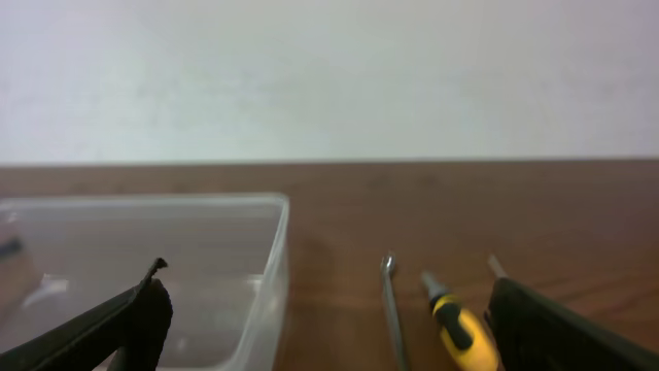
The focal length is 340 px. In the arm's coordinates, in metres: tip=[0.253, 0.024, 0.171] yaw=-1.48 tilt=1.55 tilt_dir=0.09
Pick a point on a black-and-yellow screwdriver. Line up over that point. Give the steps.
Black-and-yellow screwdriver: pixel (470, 346)
Going straight down, the gripper lands: below the picture
Error right in the picture ≈ 0.093 m
Error up in the picture ≈ 0.098 m
Picture right, in the arm's axes = (cos(yaw), sin(yaw)) = (cos(-1.48), sin(-1.48)) = (0.091, -0.996)
Picture up, in the arm's axes = (-sin(yaw), cos(yaw)) = (0.996, 0.091)
Move = error right × picture right + error up × picture up = 0.093 × (0.091, -0.996) + 0.098 × (0.996, 0.091) = (0.106, -0.084) m
New position = tip + move = (0.253, 0.024) + (0.106, -0.084) = (0.359, -0.060) m
Length of the move = √(0.106² + (-0.084)²) = 0.135 m
Already lined up (within 0.02 m)? 0.135 ≥ 0.02, so no
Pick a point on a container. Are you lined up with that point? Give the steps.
Container: pixel (95, 240)
Going straight down, the gripper lands: below the picture
Error right in the picture ≈ -0.255 m
Error up in the picture ≈ 0.215 m
Picture right, in the arm's axes = (cos(yaw), sin(yaw)) = (cos(-1.48), sin(-1.48)) = (0.091, -0.996)
Picture up, in the arm's axes = (-sin(yaw), cos(yaw)) = (0.996, 0.091)
Move = error right × picture right + error up × picture up = -0.255 × (0.091, -0.996) + 0.215 × (0.996, 0.091) = (0.191, 0.274) m
New position = tip + move = (0.253, 0.024) + (0.191, 0.274) = (0.444, 0.298) m
Length of the move = √(0.191² + 0.274²) = 0.334 m
Lined up (within 0.02 m)? 0.334 ≥ 0.02, so no
